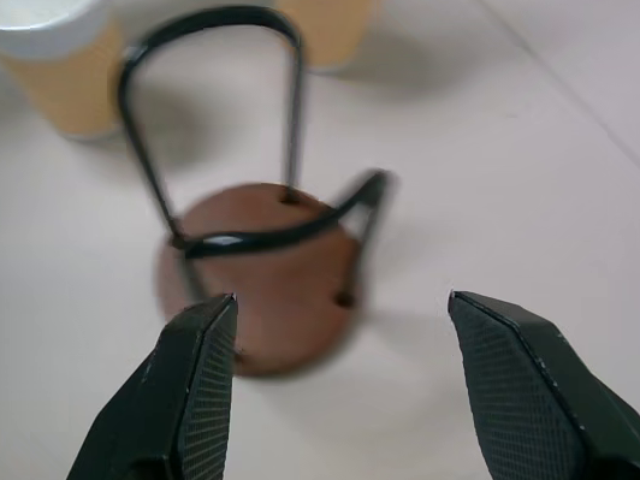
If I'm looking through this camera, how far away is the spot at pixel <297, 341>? That's 0.234 m.
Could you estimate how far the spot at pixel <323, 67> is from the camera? It's about 0.311 m away.
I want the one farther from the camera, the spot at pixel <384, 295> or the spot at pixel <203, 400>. the spot at pixel <384, 295>
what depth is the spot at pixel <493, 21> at Somewhere near 0.359 m.
